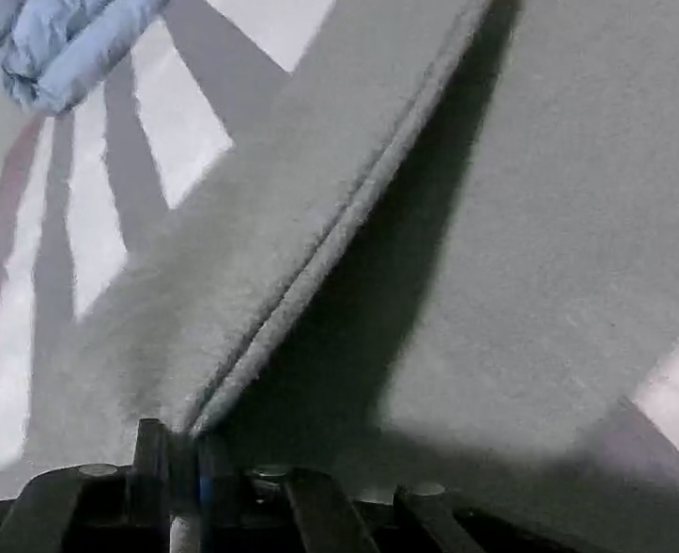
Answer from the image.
Estimate the real-world distance between point [486, 274] and point [148, 225]. (in centimeters) Leave out the unit.
26.3
Report the depth value at point [584, 217]. (in centimeters) Leave out the unit.
18.0
I want the one farther from the camera, point [148, 225] or point [594, 142].
point [148, 225]
Is point [455, 80] located more distant from the camera compared to point [608, 243]?
Yes.
Roughly how far is point [584, 217] from point [619, 110] in the actual scene, in centimeters? Leave out the unit.
3.7
Straight-line distance, point [455, 80] to point [594, 142], in centimeters? Leave out the unit.
7.4
